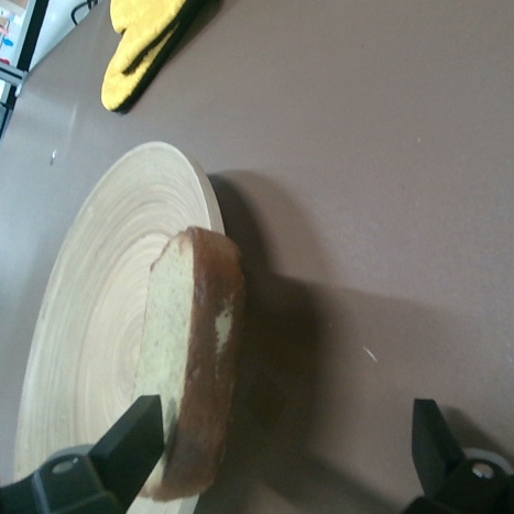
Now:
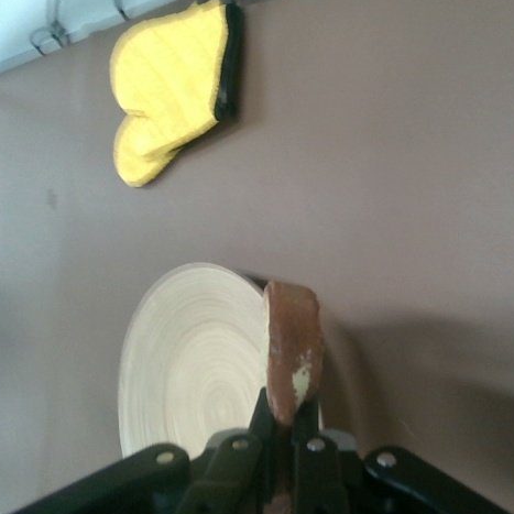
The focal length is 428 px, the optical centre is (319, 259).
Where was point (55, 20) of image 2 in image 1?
out of view
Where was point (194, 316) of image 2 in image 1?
[129, 226]
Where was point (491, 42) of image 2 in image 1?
out of view
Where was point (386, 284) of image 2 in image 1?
[360, 133]
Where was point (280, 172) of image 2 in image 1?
[251, 42]
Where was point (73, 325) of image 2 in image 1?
[40, 281]
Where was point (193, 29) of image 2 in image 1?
out of view
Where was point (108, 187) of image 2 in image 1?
[96, 126]
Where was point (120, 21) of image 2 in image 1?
out of view
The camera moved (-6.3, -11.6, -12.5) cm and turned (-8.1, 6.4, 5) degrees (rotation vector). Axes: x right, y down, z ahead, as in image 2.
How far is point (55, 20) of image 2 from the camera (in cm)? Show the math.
Same point in image 1: out of view, so can't triangulate
Depth by eye ~ 76.6 cm
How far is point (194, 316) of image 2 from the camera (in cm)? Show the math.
Same point in image 1: (129, 226)
Lens distortion: small
Corrected for the turn = (129, 226) rotated by (8.1, -6.4, -5) degrees = (59, 181)
Disparity in x = 59 - 194 = -135 px
Pixels from centre = 59 - 319 = -260 px
Depth = (focal length * move right - pixels from centre * move ahead) / disparity = (428 * (-6.3) - (-260) * (-12.5)) / (-135) = (-2696.4 - 3250) / (-135) = -5946.4 / (-135) = 44.0 cm
